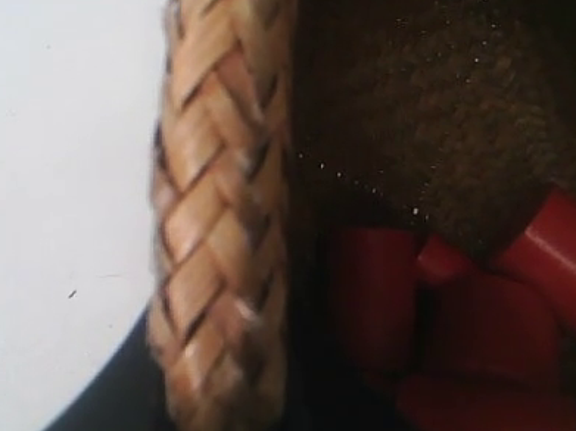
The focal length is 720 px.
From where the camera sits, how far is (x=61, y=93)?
0.412 meters

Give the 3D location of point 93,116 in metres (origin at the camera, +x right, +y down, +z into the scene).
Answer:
(-0.112, -0.056, 0.406)

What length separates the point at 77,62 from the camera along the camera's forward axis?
427 millimetres

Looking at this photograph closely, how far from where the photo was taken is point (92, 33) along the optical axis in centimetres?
44.2

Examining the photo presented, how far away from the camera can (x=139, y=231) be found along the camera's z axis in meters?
0.372

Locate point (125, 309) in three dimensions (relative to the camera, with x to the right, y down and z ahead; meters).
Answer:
(-0.078, 0.045, 0.349)

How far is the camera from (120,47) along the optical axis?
1.439 feet

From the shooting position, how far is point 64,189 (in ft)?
1.240

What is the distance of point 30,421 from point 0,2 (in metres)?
0.270

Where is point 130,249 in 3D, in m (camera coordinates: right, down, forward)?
(-0.080, 0.017, 0.366)

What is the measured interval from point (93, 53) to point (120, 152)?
7.9cm

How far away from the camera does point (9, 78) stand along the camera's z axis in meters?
0.411

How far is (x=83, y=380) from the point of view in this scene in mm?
327

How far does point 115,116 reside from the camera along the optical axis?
16.10 inches
